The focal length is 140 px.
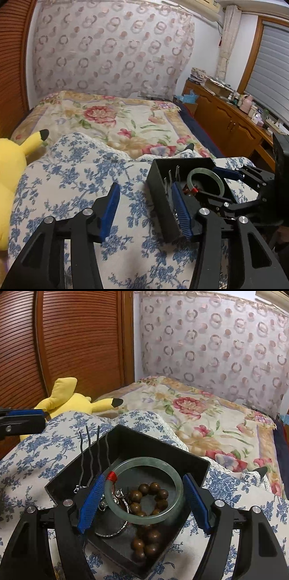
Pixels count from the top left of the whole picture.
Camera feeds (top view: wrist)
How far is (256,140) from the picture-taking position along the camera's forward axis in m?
1.018

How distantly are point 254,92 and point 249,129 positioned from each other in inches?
30.11

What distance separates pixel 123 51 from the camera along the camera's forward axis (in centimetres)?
153.2

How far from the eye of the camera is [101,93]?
6.031 ft

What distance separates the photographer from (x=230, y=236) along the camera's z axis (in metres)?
0.058

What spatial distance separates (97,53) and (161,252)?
200.1 centimetres

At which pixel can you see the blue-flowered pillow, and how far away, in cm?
(75, 178), 22.1 cm

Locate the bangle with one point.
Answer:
(205,172)

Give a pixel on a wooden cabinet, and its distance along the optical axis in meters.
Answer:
(231, 124), 1.323 meters

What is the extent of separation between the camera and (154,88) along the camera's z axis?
6.571 feet

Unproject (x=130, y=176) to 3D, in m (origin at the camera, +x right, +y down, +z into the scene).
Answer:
(-0.027, 0.061, 0.253)

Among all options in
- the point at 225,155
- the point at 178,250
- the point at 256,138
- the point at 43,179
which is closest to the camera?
the point at 178,250

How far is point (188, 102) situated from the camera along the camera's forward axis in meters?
1.796

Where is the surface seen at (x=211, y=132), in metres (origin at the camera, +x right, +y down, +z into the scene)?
(0.863, -0.159, 1.622)

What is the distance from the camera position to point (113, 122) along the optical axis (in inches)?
36.06

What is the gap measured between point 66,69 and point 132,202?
1.964 metres

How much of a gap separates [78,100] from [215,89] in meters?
1.608

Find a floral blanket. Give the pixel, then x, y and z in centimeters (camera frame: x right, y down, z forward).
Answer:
[111, 120], at (-23.4, -17.1, 93.7)

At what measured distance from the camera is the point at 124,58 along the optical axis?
1613mm

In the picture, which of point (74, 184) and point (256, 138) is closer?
point (74, 184)

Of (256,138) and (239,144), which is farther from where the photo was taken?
(239,144)
